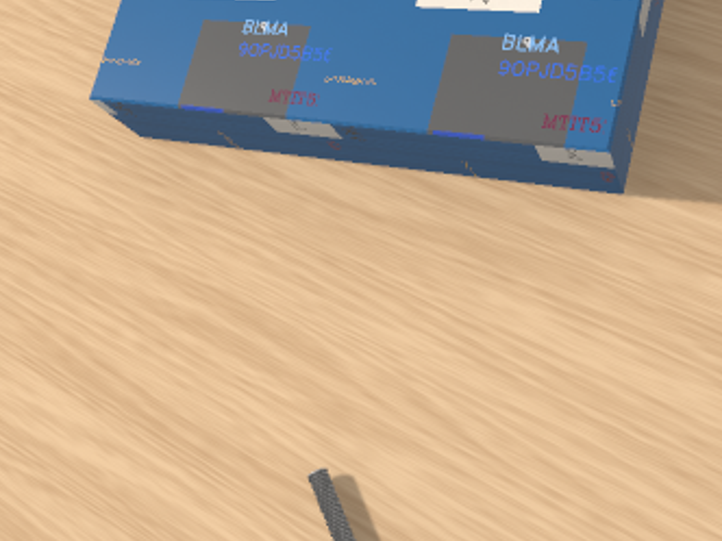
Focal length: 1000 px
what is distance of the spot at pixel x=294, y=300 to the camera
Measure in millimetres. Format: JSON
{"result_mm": 294}
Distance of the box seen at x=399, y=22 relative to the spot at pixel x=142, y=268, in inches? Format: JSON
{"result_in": 4.5}
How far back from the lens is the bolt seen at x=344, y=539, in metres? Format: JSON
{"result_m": 0.261}
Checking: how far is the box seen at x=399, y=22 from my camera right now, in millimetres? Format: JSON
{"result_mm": 272}
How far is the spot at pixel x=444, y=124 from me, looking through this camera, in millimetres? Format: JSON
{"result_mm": 259}
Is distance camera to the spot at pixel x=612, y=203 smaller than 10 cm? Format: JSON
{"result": false}
